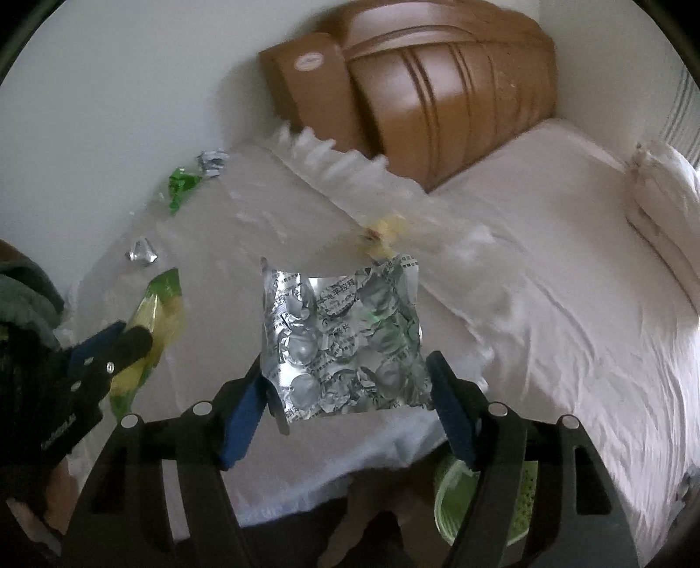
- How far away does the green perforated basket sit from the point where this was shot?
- Approximately 0.512 metres.
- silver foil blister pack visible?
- yep
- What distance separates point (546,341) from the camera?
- 0.485 metres.
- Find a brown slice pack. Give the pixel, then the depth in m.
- No brown slice pack in view, so I can't say.
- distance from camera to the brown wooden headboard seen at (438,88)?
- The brown wooden headboard seen at (438,88) sits about 0.505 metres away.
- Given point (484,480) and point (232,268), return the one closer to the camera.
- That's point (484,480).
